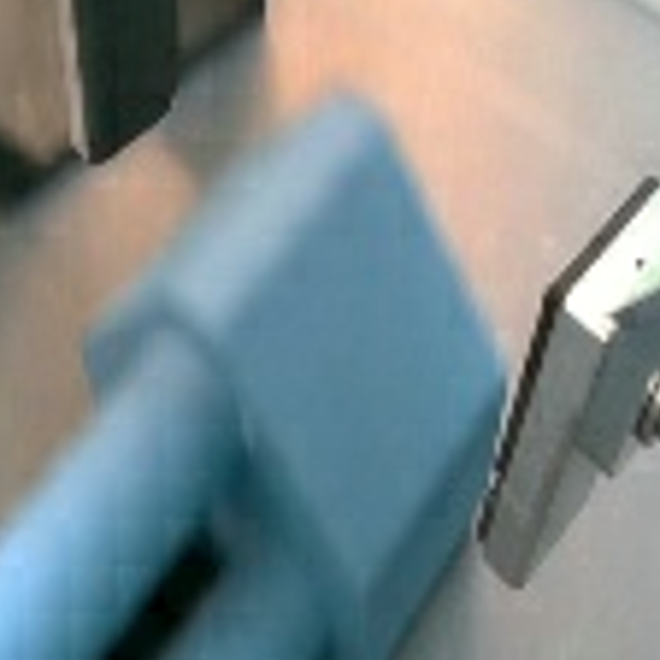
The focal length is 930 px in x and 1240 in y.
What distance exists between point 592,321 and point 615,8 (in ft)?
0.613

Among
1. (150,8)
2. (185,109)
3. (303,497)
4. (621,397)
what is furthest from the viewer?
(185,109)

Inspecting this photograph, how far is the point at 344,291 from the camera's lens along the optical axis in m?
0.139

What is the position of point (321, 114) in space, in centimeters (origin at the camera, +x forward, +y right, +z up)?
(14.8, -0.2, 2.5)

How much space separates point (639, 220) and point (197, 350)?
5.8 centimetres

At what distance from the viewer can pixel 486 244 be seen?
223 millimetres

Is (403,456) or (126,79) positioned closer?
(403,456)

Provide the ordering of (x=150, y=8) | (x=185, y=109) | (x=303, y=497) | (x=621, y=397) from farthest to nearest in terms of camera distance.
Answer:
(x=185, y=109)
(x=150, y=8)
(x=303, y=497)
(x=621, y=397)

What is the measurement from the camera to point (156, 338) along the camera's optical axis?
0.135 m

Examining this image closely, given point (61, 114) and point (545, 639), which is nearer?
point (545, 639)

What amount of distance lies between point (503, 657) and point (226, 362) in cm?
7.3

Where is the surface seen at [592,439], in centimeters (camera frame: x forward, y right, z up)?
(11.6, 3.2, -1.0)

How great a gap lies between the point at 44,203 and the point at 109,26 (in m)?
0.075

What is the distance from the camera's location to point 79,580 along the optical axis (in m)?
0.118

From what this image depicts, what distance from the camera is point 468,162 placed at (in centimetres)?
23.8

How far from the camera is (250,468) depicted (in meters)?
0.138

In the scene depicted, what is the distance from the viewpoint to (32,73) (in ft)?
0.796

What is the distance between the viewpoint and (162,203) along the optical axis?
0.749 feet

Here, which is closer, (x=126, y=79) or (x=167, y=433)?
(x=167, y=433)

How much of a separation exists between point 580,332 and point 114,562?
63 mm

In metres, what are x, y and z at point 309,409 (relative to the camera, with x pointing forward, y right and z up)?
(0.134, -0.003, -0.009)

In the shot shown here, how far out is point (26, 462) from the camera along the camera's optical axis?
0.186m

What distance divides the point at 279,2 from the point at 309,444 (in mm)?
163
